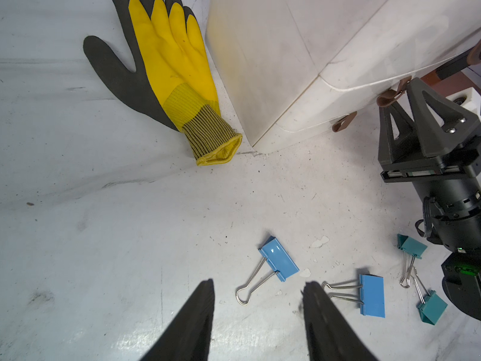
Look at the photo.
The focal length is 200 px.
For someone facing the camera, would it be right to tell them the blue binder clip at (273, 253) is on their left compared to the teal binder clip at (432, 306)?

no

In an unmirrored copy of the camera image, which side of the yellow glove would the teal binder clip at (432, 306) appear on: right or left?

right

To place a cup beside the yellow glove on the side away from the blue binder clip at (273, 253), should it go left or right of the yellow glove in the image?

left

